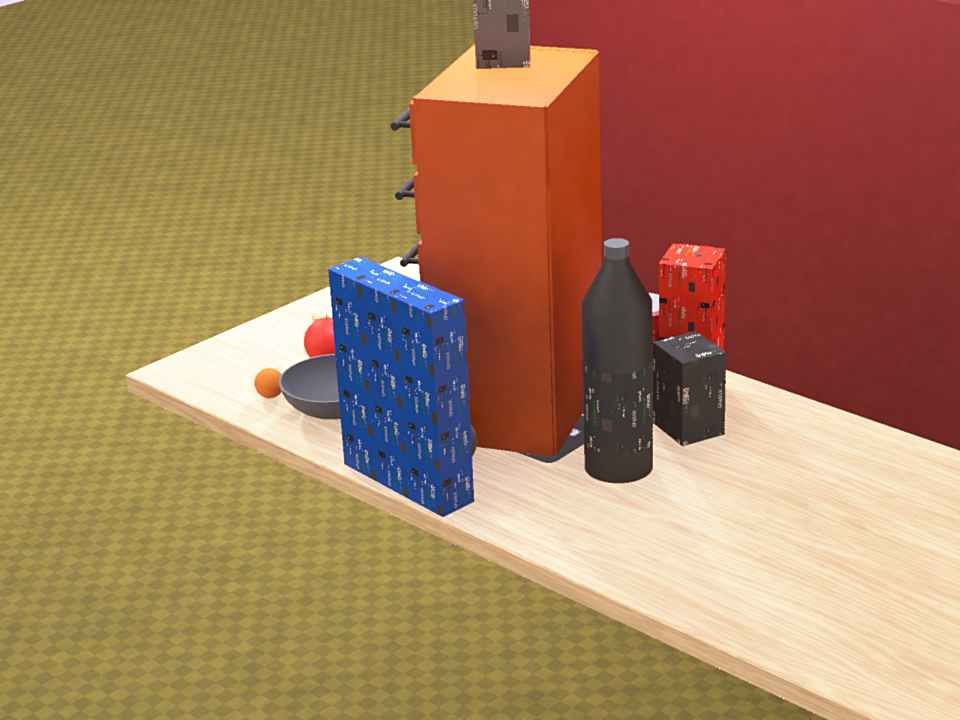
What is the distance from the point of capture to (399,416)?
92.19 inches

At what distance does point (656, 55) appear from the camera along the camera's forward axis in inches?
118.06

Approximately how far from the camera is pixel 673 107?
3012 mm

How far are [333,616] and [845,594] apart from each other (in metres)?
1.393

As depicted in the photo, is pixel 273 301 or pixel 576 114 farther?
pixel 273 301

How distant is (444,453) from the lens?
2310 mm

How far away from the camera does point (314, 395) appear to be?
2.643 metres

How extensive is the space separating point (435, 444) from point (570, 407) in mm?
274

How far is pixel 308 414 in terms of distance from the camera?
8.413ft

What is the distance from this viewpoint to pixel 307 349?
107.02 inches

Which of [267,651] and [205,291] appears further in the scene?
[205,291]

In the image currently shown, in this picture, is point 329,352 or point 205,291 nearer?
point 329,352

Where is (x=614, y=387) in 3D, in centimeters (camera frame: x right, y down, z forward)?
(16.6, 3.4, 234.2)

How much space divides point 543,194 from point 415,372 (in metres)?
0.268

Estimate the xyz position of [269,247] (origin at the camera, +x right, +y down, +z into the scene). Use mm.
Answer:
(-545, -291, 4910)

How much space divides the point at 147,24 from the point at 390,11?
879 millimetres

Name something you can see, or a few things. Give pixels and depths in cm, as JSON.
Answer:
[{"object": "ball", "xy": [268, 382], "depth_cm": 263.0}, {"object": "bottle", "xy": [617, 371], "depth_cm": 233.2}]

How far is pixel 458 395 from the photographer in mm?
2296
